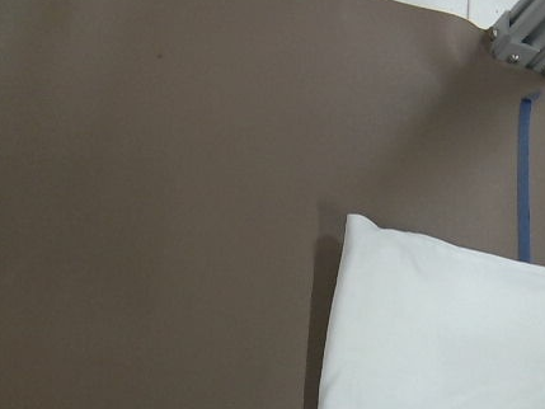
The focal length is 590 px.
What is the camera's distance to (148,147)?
0.374 meters

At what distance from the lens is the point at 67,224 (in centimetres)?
34.2

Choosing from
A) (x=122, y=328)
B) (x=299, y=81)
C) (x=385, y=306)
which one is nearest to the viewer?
(x=122, y=328)

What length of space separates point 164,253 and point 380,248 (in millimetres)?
138

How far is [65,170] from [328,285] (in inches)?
6.75

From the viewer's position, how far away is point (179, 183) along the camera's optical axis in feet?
1.210

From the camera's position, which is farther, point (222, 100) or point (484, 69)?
point (484, 69)

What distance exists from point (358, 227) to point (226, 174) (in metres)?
0.091

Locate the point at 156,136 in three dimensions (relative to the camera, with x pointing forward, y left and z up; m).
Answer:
(0.379, 0.073, 0.043)

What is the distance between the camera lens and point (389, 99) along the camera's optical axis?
1.432 feet

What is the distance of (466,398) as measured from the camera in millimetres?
354

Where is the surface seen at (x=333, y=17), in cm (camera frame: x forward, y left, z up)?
(45.6, -4.6, 14.2)

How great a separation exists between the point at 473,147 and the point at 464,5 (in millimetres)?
287

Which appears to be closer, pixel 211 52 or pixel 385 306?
pixel 385 306

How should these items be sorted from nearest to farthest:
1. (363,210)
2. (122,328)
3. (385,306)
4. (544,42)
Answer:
(122,328)
(385,306)
(363,210)
(544,42)

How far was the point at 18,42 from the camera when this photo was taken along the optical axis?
0.383 metres

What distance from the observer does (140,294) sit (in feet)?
1.098

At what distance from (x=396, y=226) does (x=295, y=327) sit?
0.102 meters

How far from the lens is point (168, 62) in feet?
1.325

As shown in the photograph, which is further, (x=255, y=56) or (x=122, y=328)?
(x=255, y=56)

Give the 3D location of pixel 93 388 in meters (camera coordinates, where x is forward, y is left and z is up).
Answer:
(0.309, 0.094, -0.096)

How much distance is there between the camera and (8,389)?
30.0 cm

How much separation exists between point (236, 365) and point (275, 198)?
4.29 inches
